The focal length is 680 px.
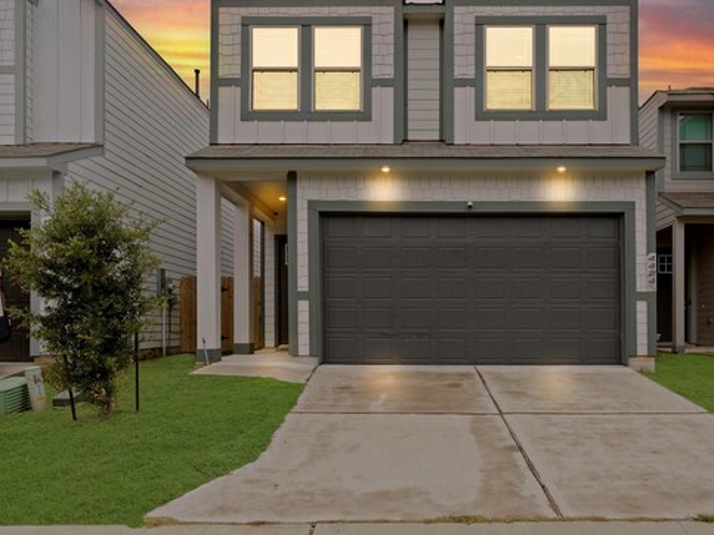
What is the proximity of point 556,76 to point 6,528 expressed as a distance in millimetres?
10420

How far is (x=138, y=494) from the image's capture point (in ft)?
17.4

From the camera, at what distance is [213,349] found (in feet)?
37.7

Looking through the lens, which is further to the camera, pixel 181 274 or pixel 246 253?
pixel 181 274

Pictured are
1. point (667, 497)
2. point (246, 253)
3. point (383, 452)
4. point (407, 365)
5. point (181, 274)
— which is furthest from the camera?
point (181, 274)

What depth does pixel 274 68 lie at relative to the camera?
471 inches

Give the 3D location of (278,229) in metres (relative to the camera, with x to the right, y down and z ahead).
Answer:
(-1.74, -0.85, 15.27)

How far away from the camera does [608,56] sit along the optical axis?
11.5m

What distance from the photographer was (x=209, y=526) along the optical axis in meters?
4.76

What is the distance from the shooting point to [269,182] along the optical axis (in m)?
12.1

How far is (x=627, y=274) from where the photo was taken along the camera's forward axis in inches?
434

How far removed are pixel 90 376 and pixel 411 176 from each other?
241 inches

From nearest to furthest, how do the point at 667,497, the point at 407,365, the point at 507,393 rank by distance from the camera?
the point at 667,497
the point at 507,393
the point at 407,365

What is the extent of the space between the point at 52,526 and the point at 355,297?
7.17 m

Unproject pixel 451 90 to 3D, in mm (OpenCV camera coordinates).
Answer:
(1673, -3126, 11802)

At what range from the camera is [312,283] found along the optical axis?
11.4 metres

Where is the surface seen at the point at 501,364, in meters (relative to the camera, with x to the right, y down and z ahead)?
(2.45, 1.64, 11.34)

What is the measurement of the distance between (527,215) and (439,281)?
1881 millimetres

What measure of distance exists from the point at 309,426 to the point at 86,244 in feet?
9.90

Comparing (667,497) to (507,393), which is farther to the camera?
(507,393)

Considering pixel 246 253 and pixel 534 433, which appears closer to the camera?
pixel 534 433

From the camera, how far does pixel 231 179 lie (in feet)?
38.8

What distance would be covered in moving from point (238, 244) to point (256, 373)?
159 inches
